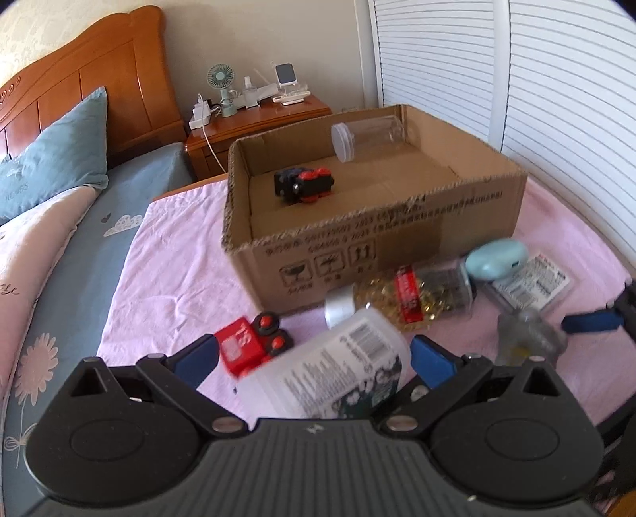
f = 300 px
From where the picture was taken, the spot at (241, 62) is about 948 millimetres away.
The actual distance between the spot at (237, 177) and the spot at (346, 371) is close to 242 millimetres.
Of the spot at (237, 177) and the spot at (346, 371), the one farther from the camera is the spot at (237, 177).
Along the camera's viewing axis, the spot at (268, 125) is 816 millimetres out.
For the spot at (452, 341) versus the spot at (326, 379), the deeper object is the spot at (452, 341).
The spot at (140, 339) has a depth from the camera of 231 millimetres.
